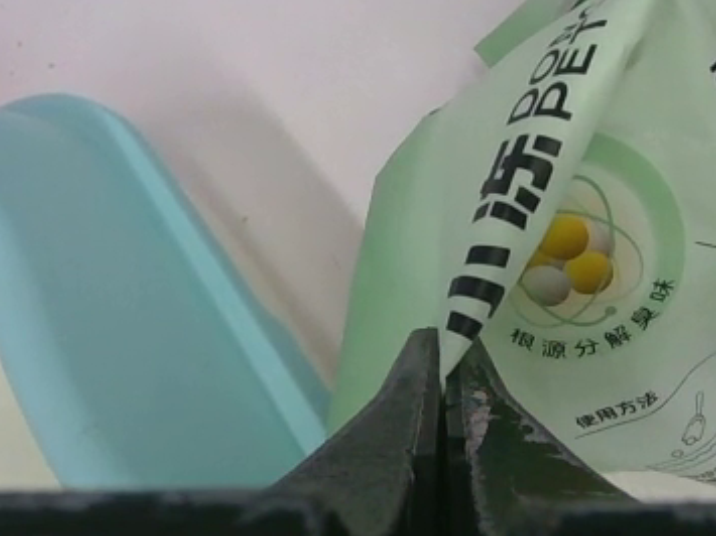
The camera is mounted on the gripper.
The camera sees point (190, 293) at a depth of 28.3 centimetres.
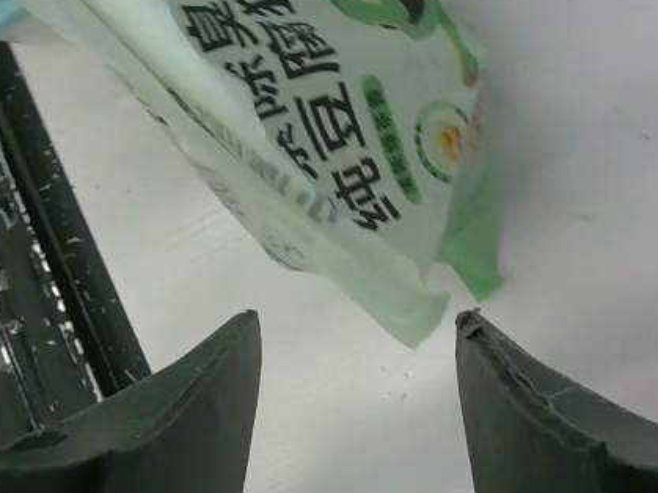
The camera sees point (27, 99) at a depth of 49.1 centimetres.
